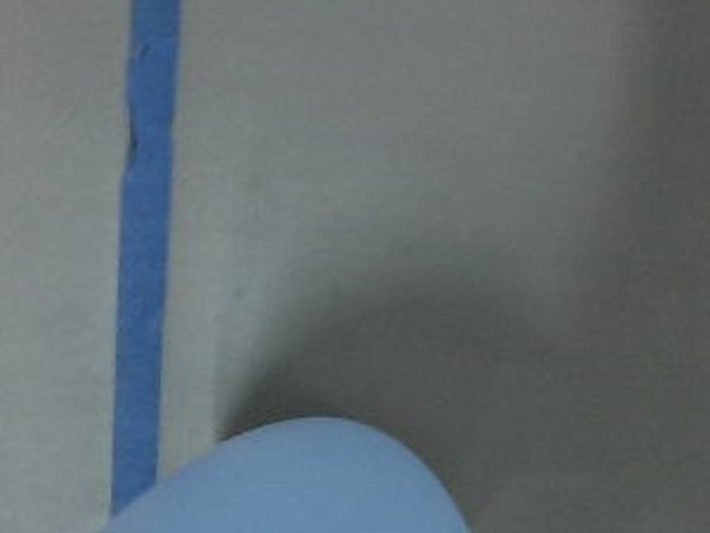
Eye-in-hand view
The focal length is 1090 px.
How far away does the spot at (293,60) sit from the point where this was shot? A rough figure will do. Approximately 0.23 metres.
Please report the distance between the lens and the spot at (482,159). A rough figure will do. The camera is 0.23 metres from the spot at (482,159).
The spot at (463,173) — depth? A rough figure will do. Roughly 0.23 metres.
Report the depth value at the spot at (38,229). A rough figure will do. Roughly 0.24 metres from the viewpoint.
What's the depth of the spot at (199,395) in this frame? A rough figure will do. The camera is 0.24 metres from the spot at (199,395).
